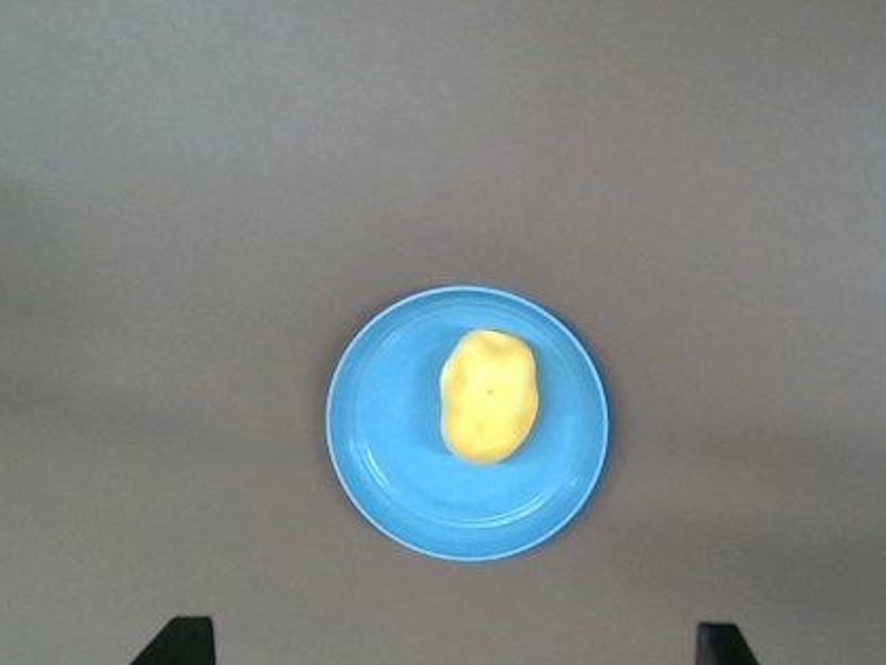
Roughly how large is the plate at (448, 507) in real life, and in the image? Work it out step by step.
True span ≈ 20.0 cm
Edges: (325, 423), (606, 423)
Span in pixels = 606 − 325 = 281 px
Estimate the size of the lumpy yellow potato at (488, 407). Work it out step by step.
True span ≈ 9.0 cm
Edges: (488, 330), (488, 463)
Span in pixels = 463 − 330 = 133 px
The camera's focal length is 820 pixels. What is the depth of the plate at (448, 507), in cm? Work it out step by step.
Distance = focal length × true span ÷ span in pixels = 820 × 20.0 ÷ 281 = 58.4 cm
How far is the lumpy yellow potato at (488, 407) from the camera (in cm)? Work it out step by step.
Distance = focal length × true span ÷ span in pixels = 820 × 9.0 ÷ 133 = 55.5 cm
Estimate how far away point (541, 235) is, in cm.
57.5
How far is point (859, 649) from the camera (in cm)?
61.6
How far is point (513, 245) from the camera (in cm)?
57.6
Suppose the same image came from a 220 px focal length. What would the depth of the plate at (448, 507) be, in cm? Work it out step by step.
Distance = focal length × true span ÷ span in pixels = 220 × 20.0 ÷ 281 = 15.7 cm
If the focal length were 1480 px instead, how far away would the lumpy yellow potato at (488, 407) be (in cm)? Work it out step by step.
Distance = focal length × true span ÷ span in pixels = 1480 × 9.0 ÷ 133 = 100.2 cm
